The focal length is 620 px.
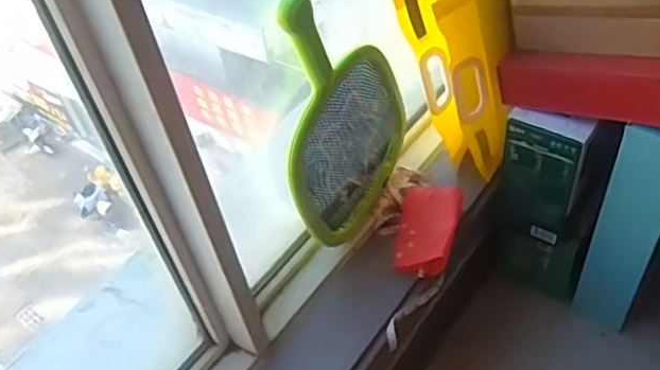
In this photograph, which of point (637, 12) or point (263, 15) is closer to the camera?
point (263, 15)

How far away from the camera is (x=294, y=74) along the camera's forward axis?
69.0 cm

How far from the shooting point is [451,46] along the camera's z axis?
32.01 inches

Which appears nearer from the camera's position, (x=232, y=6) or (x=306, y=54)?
(x=232, y=6)

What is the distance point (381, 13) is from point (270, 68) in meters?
0.294

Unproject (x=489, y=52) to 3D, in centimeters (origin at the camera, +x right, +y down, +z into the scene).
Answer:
(21.8, -18.1, 83.1)

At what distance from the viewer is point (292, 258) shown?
31.83 inches

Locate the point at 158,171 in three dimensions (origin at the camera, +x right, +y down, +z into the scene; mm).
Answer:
(-146, -12, 532)

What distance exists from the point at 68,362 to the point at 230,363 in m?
0.218

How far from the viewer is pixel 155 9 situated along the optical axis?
0.492 metres

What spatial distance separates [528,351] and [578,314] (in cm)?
10.6

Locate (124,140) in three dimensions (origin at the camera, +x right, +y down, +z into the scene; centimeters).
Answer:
(-16.8, -3.7, 51.3)

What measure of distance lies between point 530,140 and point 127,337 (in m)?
0.582

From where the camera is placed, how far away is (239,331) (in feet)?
2.364

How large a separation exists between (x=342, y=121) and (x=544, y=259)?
455 mm

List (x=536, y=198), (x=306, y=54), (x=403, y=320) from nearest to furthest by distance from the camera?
(x=306, y=54)
(x=403, y=320)
(x=536, y=198)

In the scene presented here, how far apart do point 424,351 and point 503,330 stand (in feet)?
0.446

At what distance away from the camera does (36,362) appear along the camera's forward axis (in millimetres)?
807

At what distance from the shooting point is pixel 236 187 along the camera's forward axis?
0.693m

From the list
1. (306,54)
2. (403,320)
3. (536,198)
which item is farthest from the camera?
(536,198)

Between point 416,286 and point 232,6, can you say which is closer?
point 232,6

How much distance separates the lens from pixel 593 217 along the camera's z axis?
2.948 ft

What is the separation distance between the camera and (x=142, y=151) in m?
0.517
